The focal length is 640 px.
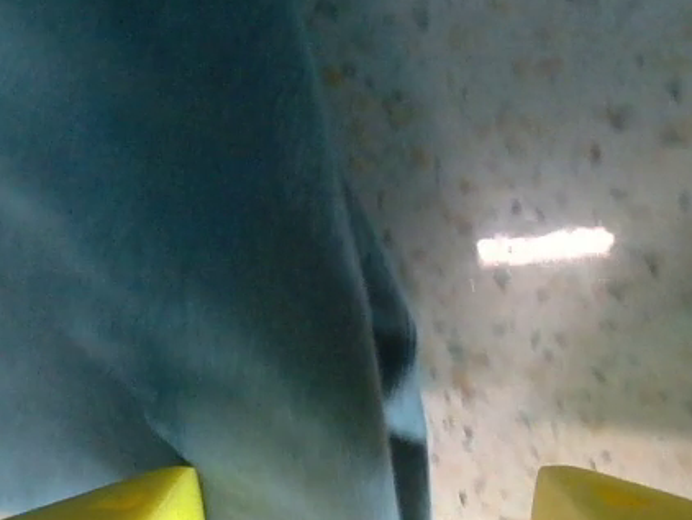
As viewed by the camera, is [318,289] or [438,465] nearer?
[318,289]

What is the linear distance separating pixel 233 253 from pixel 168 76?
0.024 metres

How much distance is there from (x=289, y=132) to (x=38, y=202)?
4.4 cm

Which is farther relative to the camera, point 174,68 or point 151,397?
point 151,397

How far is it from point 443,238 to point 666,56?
35 mm

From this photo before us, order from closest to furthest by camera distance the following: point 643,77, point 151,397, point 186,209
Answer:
point 643,77
point 186,209
point 151,397

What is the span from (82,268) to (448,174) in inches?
2.30

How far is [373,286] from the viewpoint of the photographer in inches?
3.62

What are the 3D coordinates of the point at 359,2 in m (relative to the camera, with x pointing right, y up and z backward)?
(0.002, 0.029, -0.072)

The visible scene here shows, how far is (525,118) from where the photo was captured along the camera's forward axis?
7.4 cm

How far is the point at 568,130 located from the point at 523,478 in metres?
0.065

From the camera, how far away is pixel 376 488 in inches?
3.76

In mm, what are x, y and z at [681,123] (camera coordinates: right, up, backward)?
(36, 15, -68)

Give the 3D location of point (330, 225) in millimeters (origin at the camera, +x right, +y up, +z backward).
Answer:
(-2, 4, -83)

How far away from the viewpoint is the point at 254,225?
85 mm

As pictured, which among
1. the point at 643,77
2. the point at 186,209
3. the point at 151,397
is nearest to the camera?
the point at 643,77

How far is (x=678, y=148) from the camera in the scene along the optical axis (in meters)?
0.070

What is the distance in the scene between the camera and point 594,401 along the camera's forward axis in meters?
0.095

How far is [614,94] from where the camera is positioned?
68mm

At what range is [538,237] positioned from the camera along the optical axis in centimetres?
8.2

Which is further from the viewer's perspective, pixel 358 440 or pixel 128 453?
pixel 128 453

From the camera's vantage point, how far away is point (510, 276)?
87 mm

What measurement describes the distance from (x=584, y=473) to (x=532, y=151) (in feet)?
0.141
